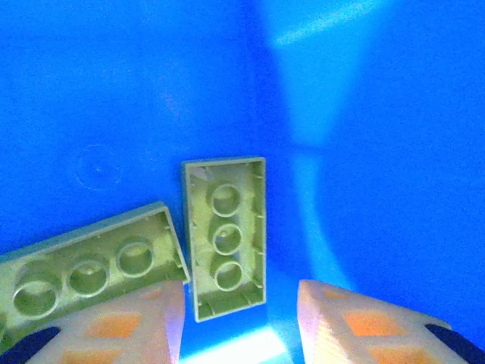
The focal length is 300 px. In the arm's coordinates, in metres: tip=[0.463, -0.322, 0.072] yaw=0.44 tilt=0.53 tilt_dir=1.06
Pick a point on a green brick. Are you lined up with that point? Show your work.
Green brick: pixel (225, 237)
Where the gripper would land: (208, 260)
Gap right in the picture: about 0.007 m
Gap up in the picture: about 0.009 m
Picture right, in the arm's axes = (cos(yaw), sin(yaw)) = (cos(0.44), sin(0.44)) = (0.905, 0.426)
Picture up, in the arm's axes = (-sin(yaw), cos(yaw)) = (-0.426, 0.905)
Move = gap right * picture right + gap up * picture up = 0.007 * (0.905, 0.426) + 0.009 * (-0.426, 0.905) = (0.003, 0.011) m
Target = tip + move = (0.463, -0.322) + (0.003, 0.011) = (0.466, -0.311) m
Length of the move = sqrt(0.003^2 + 0.011^2) = 0.011 m
Lined up (within 0.02 m)? 0.011 < 0.02, so yes
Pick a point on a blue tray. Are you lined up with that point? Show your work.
Blue tray: pixel (363, 113)
Where the gripper would land: (208, 260)
Gap right in the picture: about 0.023 m
Gap up in the picture: about 0.054 m
Picture right, in the arm's axes = (cos(yaw), sin(yaw)) = (cos(0.44), sin(0.44)) = (0.905, 0.426)
Picture up, in the arm's axes = (-sin(yaw), cos(yaw)) = (-0.426, 0.905)
Move = gap right * picture right + gap up * picture up = 0.023 * (0.905, 0.426) + 0.054 * (-0.426, 0.905) = (-0.002, 0.059) m
Target = tip + move = (0.463, -0.322) + (-0.002, 0.059) = (0.461, -0.263) m
Length of the move = sqrt((-0.002)^2 + 0.059^2) = 0.059 m
Lined up (within 0.02 m)? 0.059 >= 0.02, so no
